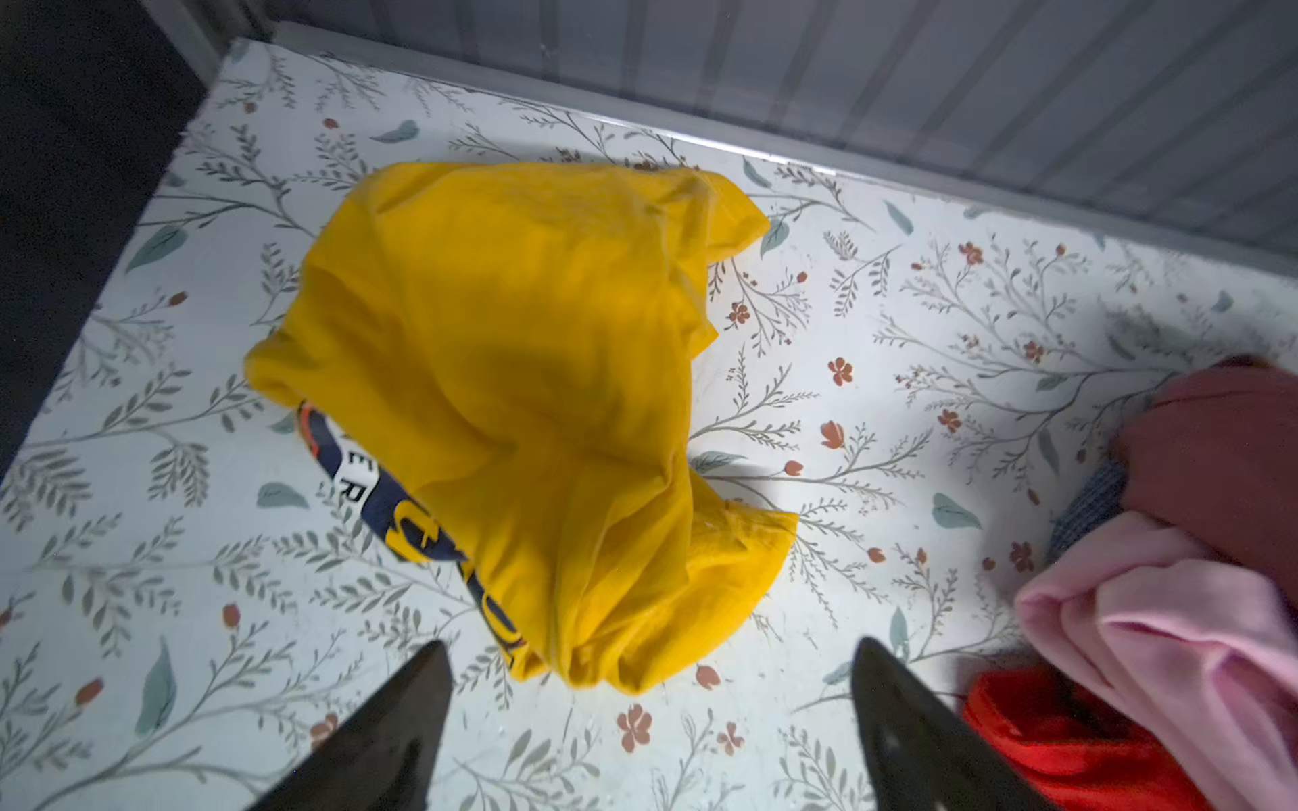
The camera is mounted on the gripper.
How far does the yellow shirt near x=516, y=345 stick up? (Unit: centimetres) 10 centimetres
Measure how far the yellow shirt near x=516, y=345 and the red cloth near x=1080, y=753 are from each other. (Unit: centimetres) 29 centimetres
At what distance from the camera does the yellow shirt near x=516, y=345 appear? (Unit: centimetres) 17 centimetres
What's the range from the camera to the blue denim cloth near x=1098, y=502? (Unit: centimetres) 27 centimetres
